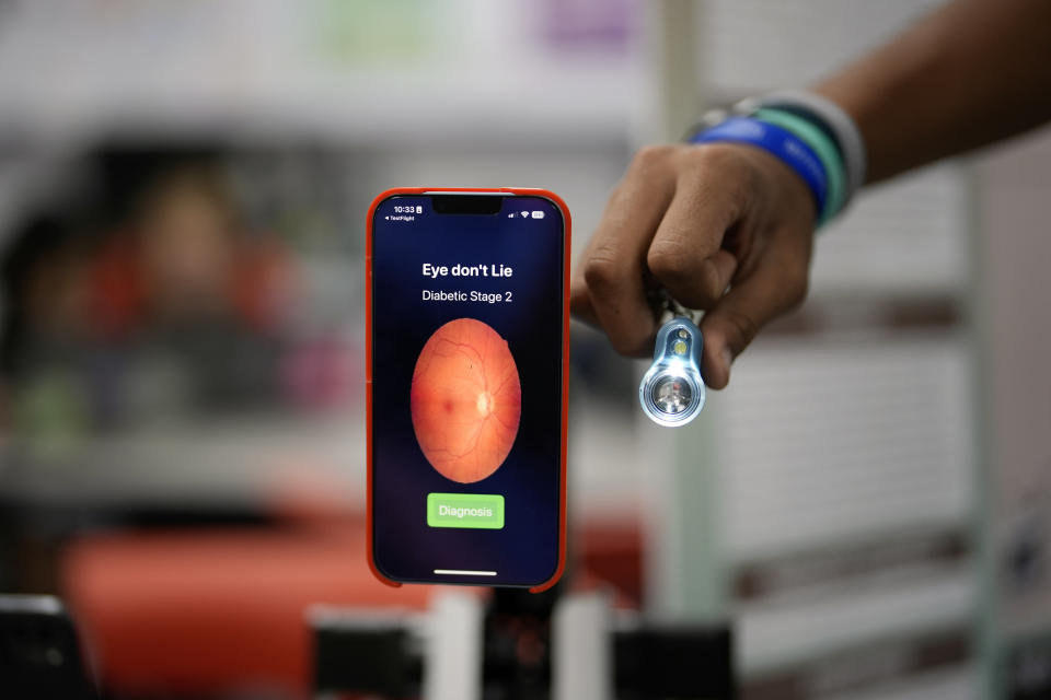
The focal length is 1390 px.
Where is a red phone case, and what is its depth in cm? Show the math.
Location: (565, 358)
Opposite edges: (457, 187), (532, 591)
Apparent span = √((532 - 457)² + (591 - 187)²) = 411 px
True span ≈ 15.9 cm
Depth = focal length × true span / apparent span = 1390 × 15.9 / 411 = 53.8 cm
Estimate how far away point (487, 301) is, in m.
0.54
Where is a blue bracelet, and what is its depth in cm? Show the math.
Location: (775, 148)
Opposite edges: (722, 123), (828, 178)
Apparent span = √((828 - 722)² + (178 - 123)²) = 119 px
True span ≈ 5.5 cm
Depth = focal length × true span / apparent span = 1390 × 5.5 / 119 = 64.2 cm
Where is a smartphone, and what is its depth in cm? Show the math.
Location: (468, 385)
Opposite edges: (468, 191), (468, 582)
Apparent span = 582 - 191 = 391 px
True span ≈ 15.1 cm
Depth = focal length × true span / apparent span = 1390 × 15.1 / 391 = 53.7 cm
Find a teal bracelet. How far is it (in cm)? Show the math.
Location: (819, 149)
Opposite edges: (773, 107), (842, 207)
Apparent span = √((842 - 773)² + (207 - 107)²) = 121 px
True span ≈ 5.8 cm
Depth = focal length × true span / apparent span = 1390 × 5.8 / 121 = 66.6 cm
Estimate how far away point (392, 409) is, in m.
0.54
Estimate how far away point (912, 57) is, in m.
0.71
